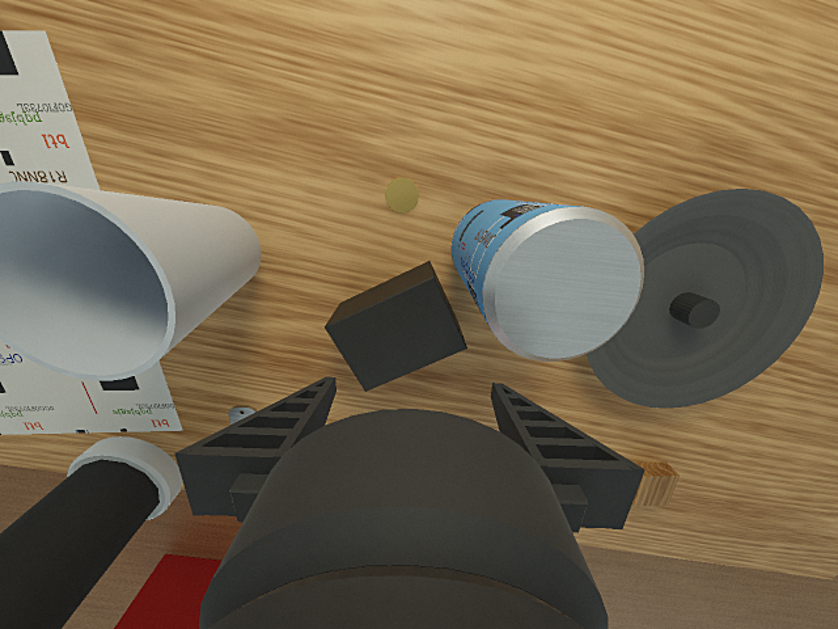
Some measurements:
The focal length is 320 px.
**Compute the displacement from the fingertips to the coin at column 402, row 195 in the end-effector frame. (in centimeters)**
Left by 1.0 cm / up by 7.8 cm / forward by 12.1 cm.

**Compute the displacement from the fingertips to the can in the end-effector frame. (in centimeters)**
Right by 5.3 cm / up by 4.9 cm / forward by 0.3 cm.

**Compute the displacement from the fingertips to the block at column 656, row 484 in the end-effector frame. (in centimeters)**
Right by 23.2 cm / down by 18.4 cm / forward by 11.4 cm.

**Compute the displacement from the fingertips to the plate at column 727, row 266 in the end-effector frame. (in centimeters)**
Right by 24.0 cm / up by 2.6 cm / forward by 12.6 cm.

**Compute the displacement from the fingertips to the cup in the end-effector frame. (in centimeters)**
Left by 17.7 cm / up by 3.2 cm / forward by 5.7 cm.

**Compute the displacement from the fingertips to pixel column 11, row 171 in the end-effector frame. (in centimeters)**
Left by 27.5 cm / up by 9.4 cm / forward by 11.6 cm.

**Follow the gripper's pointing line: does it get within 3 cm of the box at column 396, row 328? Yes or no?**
Yes.

